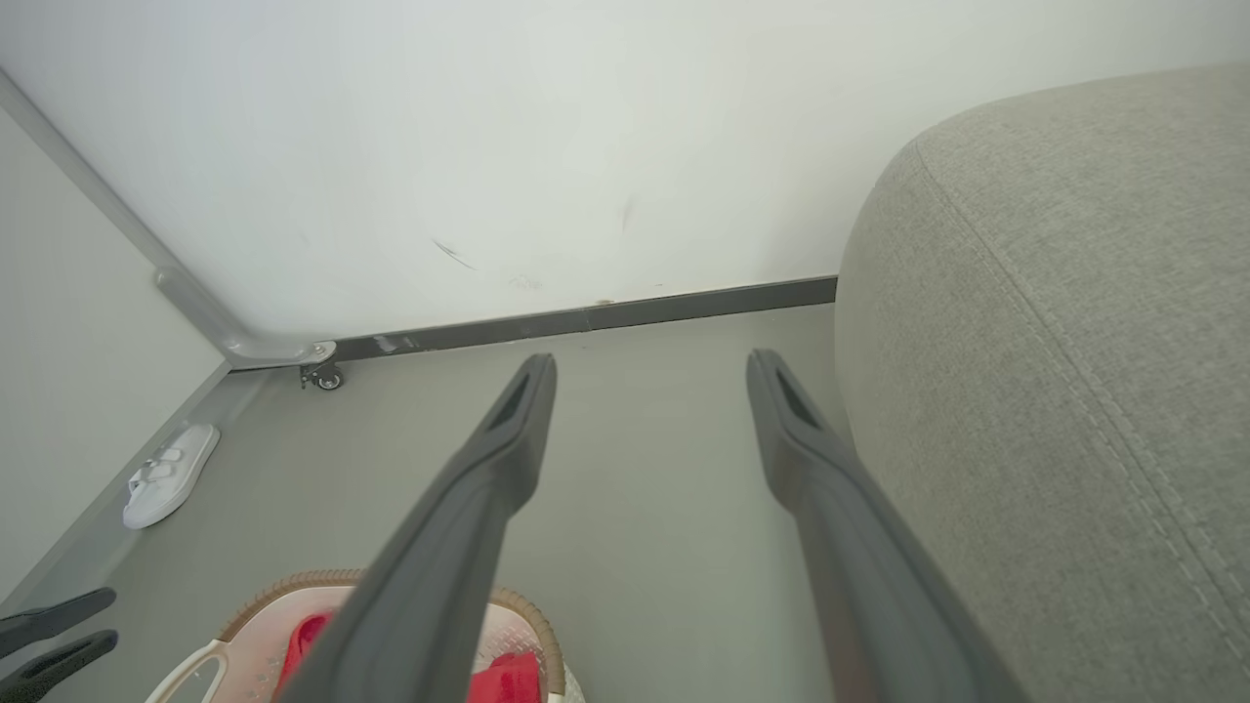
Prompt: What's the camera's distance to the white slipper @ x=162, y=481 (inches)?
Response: 26.6 in

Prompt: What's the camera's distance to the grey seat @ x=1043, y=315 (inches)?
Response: 7.2 in

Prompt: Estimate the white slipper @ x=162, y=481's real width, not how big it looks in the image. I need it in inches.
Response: 2.9 in

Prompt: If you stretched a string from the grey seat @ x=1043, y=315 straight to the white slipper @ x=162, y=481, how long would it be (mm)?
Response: 979 mm

